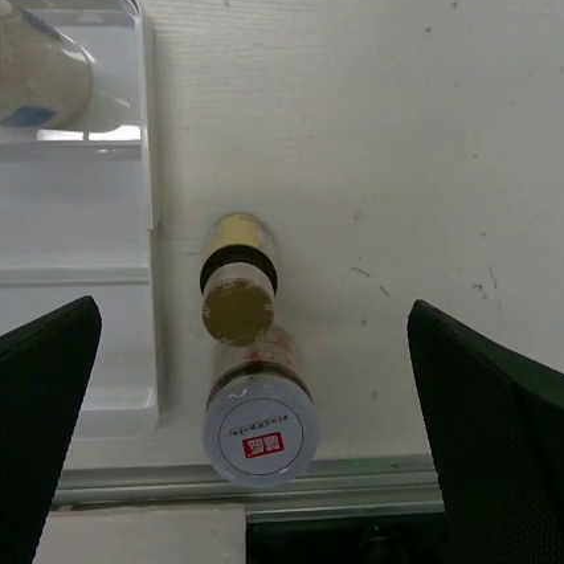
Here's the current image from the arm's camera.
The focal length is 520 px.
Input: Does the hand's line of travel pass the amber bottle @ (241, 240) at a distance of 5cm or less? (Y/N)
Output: N.
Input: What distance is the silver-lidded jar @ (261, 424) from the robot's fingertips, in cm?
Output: 13.9cm.
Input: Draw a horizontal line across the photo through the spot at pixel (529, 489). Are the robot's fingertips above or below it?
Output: Above.
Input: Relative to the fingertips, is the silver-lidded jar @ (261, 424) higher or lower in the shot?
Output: Lower.
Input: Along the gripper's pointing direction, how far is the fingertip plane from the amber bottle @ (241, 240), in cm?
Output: 8.3cm.
